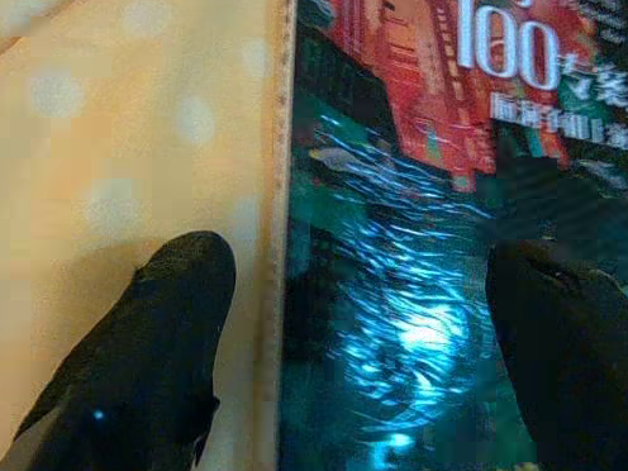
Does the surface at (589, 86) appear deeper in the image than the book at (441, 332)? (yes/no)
Yes
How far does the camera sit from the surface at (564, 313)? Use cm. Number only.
7
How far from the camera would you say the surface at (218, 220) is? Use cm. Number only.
11
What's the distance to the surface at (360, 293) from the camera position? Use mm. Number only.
125
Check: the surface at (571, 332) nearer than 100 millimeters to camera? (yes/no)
Yes
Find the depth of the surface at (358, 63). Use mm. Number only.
134
